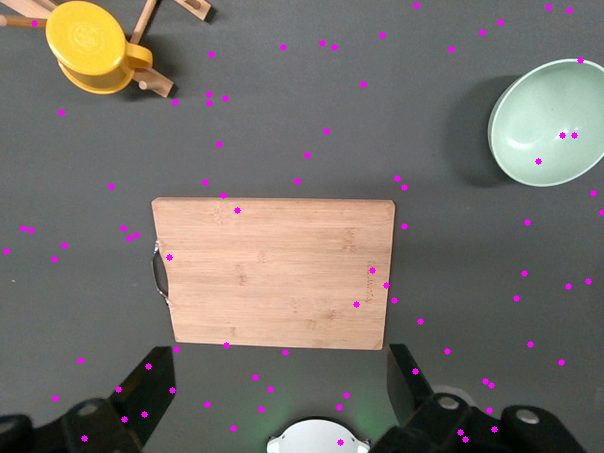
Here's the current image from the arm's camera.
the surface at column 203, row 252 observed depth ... 52.3 centimetres
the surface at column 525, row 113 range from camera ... 43.4 centimetres
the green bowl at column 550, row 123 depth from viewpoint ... 43.3 centimetres
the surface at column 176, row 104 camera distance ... 46.4 centimetres
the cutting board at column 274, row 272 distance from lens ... 52.7 centimetres
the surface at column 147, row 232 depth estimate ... 53.1 centimetres
